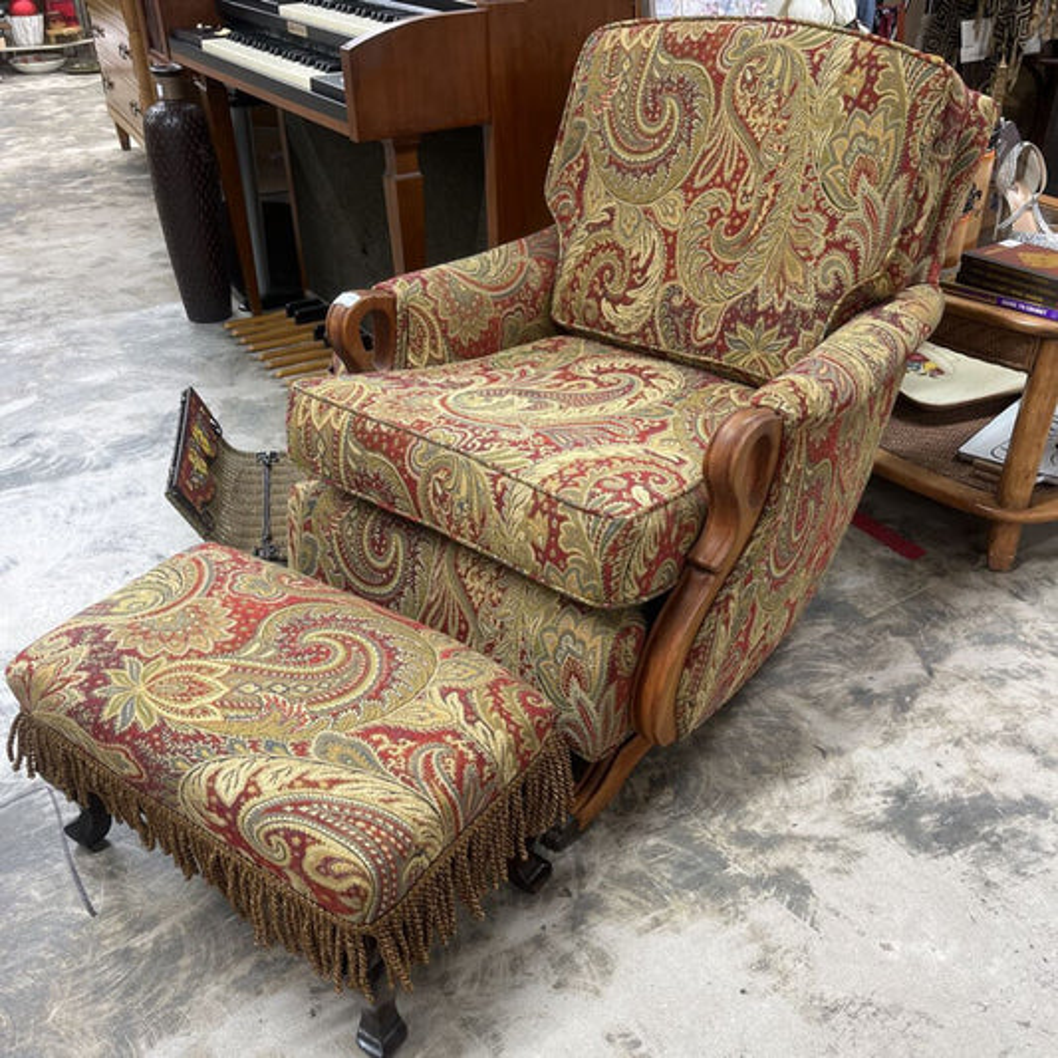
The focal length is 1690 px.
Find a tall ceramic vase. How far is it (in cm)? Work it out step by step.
Location: (187, 197)
Endpoints: (163, 66), (211, 322)
Size in the image = √((211 - 163)² + (322 - 66)²) = 260 px
Real size ≈ 54.3 cm
Distance from the camera = focal length × real size / size in the image = 1690 × 54.3 / 260 = 352.9 cm
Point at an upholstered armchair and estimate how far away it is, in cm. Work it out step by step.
Location: (646, 372)
Endpoints: (461, 640), (890, 44)
Size in the image = √((890 - 461)² + (640 - 44)²) = 734 px
Real size ≈ 95.4 cm
Distance from the camera = focal length × real size / size in the image = 1690 × 95.4 / 734 = 219.7 cm
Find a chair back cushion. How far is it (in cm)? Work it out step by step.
Location: (749, 185)
Endpoints: (558, 229), (983, 126)
Size in the image = √((983 - 558)² + (229 - 126)²) = 437 px
Real size ≈ 58.9 cm
Distance from the camera = focal length × real size / size in the image = 1690 × 58.9 / 437 = 227.8 cm
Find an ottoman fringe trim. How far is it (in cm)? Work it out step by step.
Location: (294, 908)
Endpoints: (16, 769), (497, 884)
Size in the image = √((497 - 16)² + (884 - 769)²) = 495 px
Real size ≈ 53.6 cm
Distance from the camera = focal length × real size / size in the image = 1690 × 53.6 / 495 = 183.0 cm
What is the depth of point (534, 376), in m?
2.325
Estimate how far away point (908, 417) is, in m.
2.892
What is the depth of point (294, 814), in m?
1.741
